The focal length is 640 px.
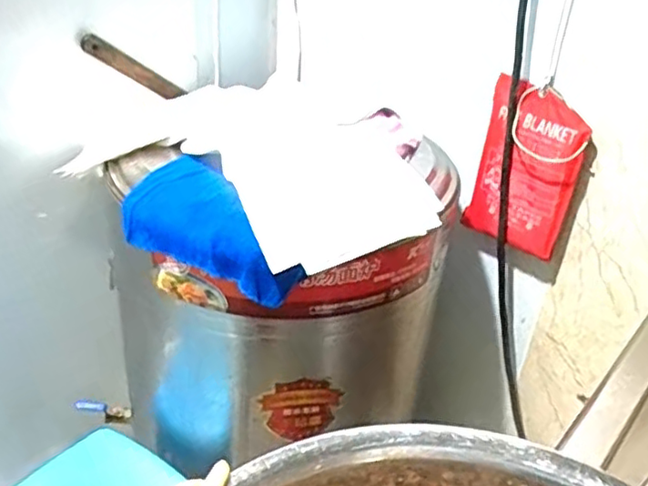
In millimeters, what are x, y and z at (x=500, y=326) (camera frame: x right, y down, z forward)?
(376, 178, 1370)

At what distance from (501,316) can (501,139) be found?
0.394 metres

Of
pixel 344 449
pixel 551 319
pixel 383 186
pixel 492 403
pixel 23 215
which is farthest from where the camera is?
pixel 492 403

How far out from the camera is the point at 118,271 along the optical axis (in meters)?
1.239

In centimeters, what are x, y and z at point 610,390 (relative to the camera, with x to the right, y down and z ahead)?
(42.3, 21.8, 94.8)

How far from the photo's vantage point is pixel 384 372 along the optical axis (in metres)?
1.130

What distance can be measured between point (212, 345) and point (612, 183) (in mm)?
739

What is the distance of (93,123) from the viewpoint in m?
1.246

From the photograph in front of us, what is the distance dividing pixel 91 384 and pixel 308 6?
3.291ft

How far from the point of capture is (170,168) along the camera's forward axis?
98.9 centimetres

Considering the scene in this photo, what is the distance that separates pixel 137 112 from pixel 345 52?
49.9 cm

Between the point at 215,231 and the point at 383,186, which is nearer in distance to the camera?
the point at 215,231

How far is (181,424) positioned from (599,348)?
0.803 meters

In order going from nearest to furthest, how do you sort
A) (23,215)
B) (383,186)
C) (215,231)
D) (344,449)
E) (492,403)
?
(344,449), (215,231), (383,186), (23,215), (492,403)

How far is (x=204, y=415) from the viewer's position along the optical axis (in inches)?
42.44

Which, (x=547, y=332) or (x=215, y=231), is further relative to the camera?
(x=547, y=332)

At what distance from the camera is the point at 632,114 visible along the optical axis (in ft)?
3.506

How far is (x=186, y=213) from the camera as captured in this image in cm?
90.4

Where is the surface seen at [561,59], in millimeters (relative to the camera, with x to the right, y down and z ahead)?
(406, -313, 1095)

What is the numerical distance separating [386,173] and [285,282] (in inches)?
11.74

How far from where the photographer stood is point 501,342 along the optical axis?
4.572 ft

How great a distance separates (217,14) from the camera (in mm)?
1242

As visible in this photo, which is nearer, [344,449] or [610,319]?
[344,449]
